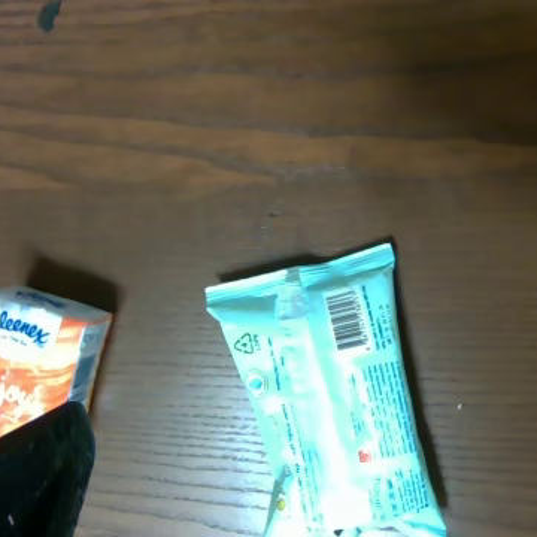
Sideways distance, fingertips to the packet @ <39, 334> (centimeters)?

The side offset from the fingertips to the packet @ <39, 334> works out to 12.8 centimeters left.

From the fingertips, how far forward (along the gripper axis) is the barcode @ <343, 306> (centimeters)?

Moving straight along its axis, the tool tip reaches the level of the barcode @ <343, 306> after 11.0 centimeters.

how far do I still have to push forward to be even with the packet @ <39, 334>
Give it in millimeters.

Looking down the gripper's axis, the fingertips are behind the packet @ <39, 334> by 108 millimeters.

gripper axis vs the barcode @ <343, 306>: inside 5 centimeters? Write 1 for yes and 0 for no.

1

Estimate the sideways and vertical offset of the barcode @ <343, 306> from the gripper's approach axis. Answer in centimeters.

The sideways and vertical offset from the gripper's axis to the barcode @ <343, 306> is 0.6 centimeters right and 3.0 centimeters down.

